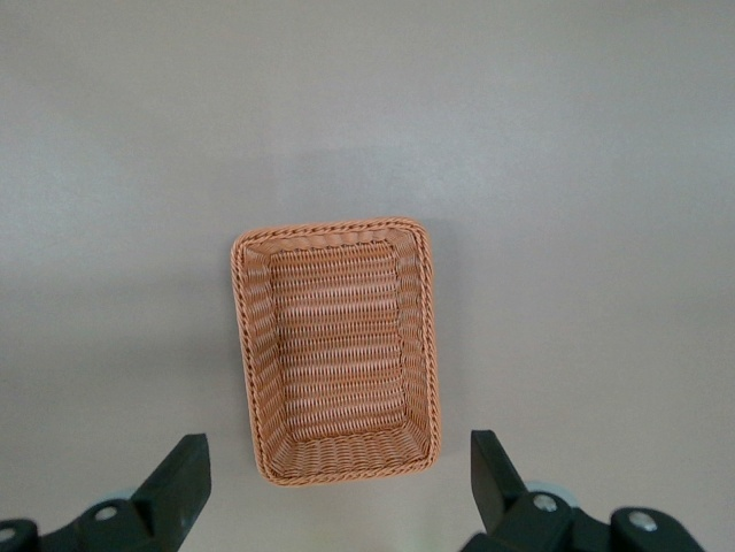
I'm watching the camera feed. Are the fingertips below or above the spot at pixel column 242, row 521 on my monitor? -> Above
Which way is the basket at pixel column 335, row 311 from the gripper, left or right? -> Left
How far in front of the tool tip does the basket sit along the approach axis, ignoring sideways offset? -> 17 inches
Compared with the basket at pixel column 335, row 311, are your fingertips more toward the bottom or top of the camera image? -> Bottom
